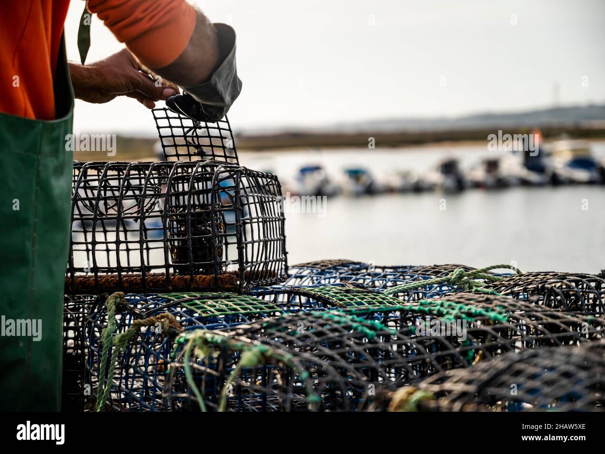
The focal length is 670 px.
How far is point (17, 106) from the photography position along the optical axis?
158 cm

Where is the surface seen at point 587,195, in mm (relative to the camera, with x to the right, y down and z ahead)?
(12204, -1361, 28729)

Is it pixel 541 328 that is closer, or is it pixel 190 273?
pixel 541 328

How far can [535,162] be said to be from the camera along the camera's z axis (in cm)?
3697

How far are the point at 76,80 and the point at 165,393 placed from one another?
122 centimetres

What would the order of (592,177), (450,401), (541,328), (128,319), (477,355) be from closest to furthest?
(450,401) < (541,328) < (477,355) < (128,319) < (592,177)

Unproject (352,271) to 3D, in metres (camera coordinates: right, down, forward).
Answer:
(0.26, 0.23, 3.50)

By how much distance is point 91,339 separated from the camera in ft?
7.74

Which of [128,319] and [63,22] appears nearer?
[63,22]

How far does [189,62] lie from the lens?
1654 millimetres

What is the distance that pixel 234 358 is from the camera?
99.9 inches

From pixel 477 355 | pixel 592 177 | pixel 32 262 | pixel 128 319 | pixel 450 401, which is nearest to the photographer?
pixel 450 401

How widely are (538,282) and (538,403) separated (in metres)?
0.88

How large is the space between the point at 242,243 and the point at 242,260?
0.23ft

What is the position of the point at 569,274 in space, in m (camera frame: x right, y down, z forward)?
(0.99, 0.18, 2.47)

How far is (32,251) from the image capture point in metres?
1.59

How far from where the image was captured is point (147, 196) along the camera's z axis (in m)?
2.48

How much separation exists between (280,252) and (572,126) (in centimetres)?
8399

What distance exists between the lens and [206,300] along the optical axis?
230 centimetres

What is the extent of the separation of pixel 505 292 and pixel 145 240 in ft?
4.45

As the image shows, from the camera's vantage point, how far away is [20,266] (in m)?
1.57

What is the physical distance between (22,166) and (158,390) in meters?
1.42

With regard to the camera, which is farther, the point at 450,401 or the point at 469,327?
the point at 469,327
